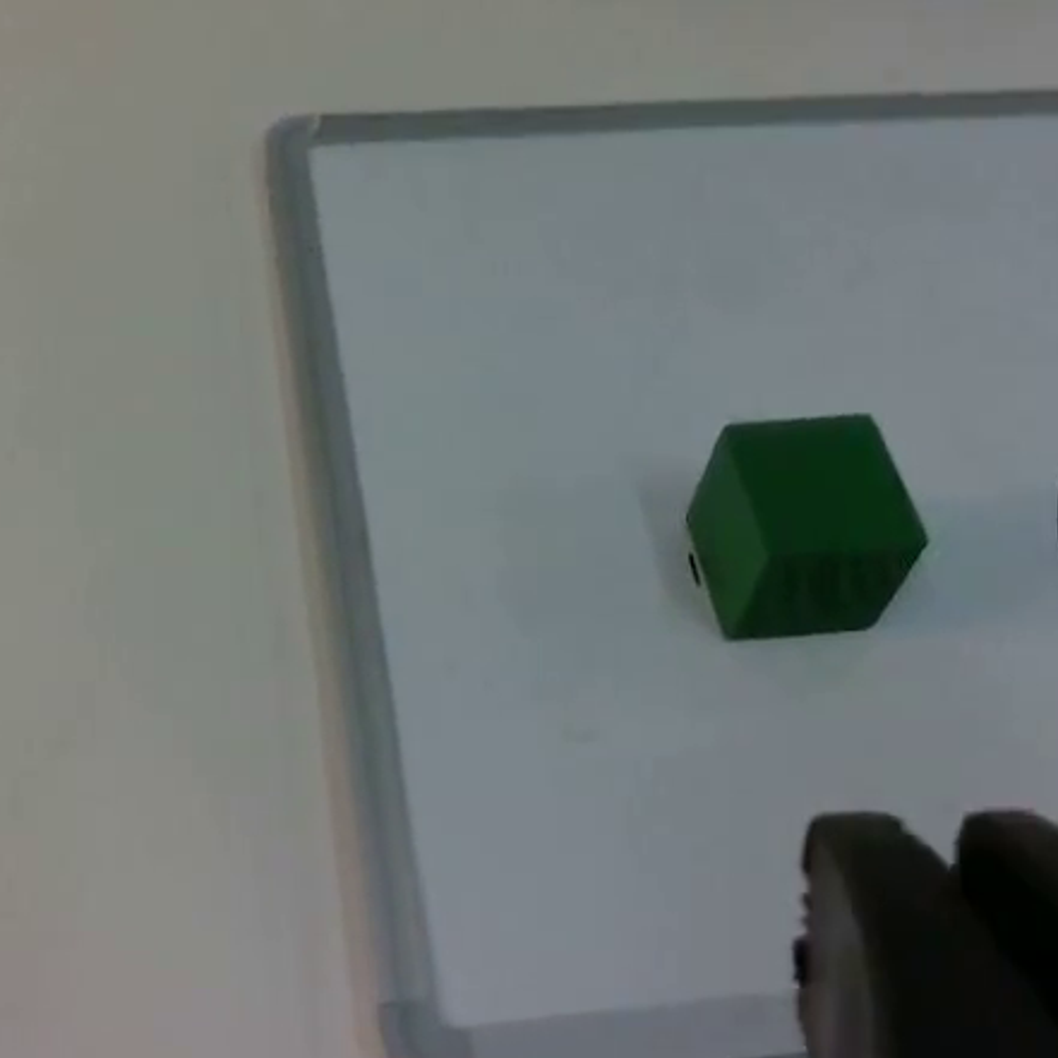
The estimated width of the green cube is 2.7 inches.
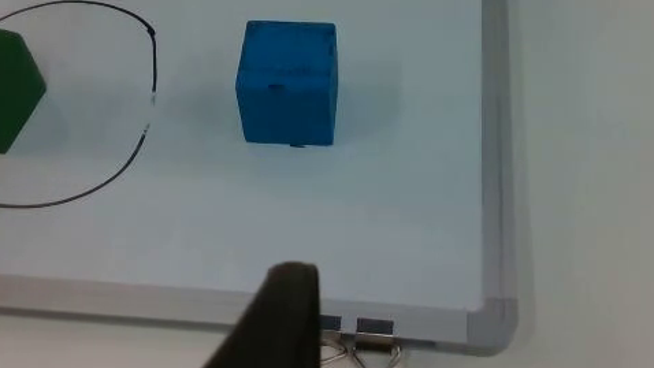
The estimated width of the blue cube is 2.0 inches.
